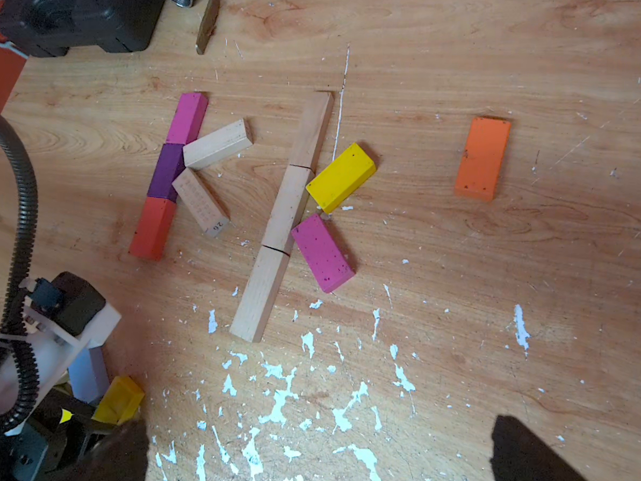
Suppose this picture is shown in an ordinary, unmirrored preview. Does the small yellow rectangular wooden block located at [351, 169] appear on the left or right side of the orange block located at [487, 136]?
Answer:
Left
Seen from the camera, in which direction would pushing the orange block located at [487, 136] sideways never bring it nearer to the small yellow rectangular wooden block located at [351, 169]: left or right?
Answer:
Right
